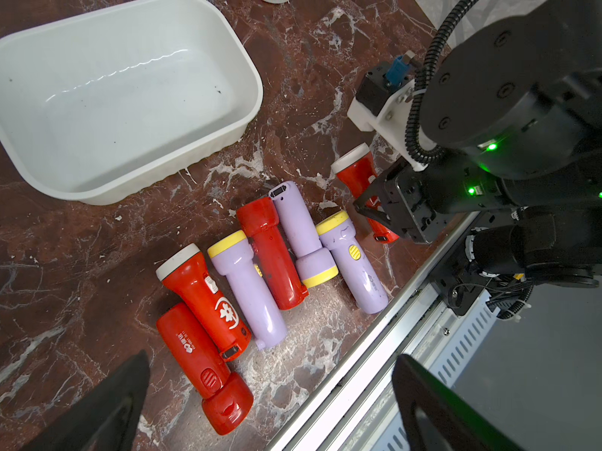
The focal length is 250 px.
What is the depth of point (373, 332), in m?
0.332
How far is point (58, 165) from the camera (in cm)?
27.8
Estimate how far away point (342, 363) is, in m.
0.315
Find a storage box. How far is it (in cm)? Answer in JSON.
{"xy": [160, 172], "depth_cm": 26.5}
